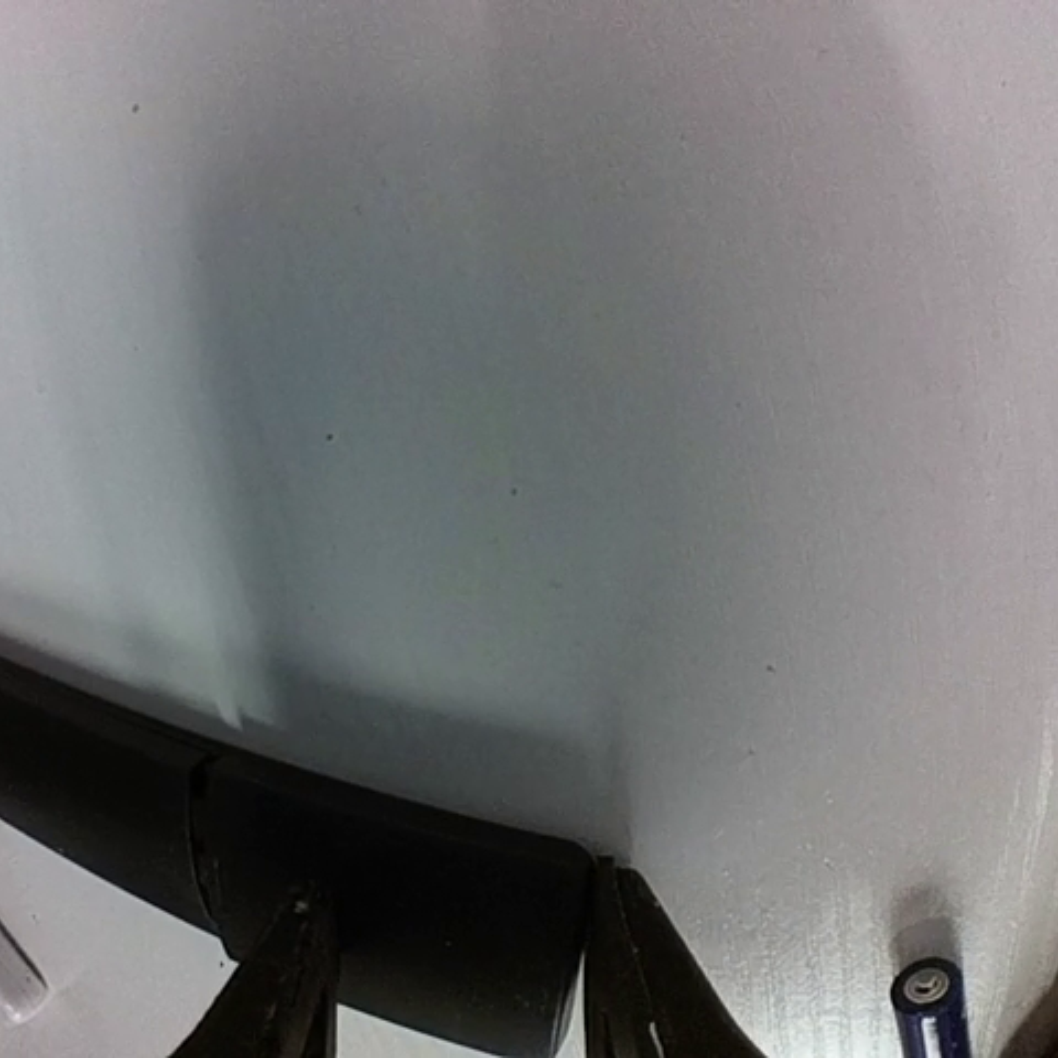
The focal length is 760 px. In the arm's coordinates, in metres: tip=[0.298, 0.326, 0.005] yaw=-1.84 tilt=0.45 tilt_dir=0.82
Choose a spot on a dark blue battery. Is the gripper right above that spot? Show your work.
Dark blue battery: at (929, 990)
Going straight down, the gripper lands at: (455, 916)
Gap right in the image ≈ 0.065 m
Gap up in the image ≈ -0.004 m
Image right, in the arm's axes = (cos(yaw), sin(yaw)) = (cos(-1.84), sin(-1.84)) = (-0.266, -0.964)
Image up, in the arm's axes = (-sin(yaw), cos(yaw)) = (0.964, -0.266)
Move = gap right × image right + gap up × image up = 0.065 × (-0.266, -0.964) + (-0.004) × (0.964, -0.266) = (-0.021, -0.062) m
New position = tip + move = (0.298, 0.326) + (-0.021, -0.062) = (0.277, 0.264) m
Distance to move = √((-0.021)² + (-0.062)²) = 0.065 m
Lined up (within 0.02 m)? 0.065 ≥ 0.02, so no
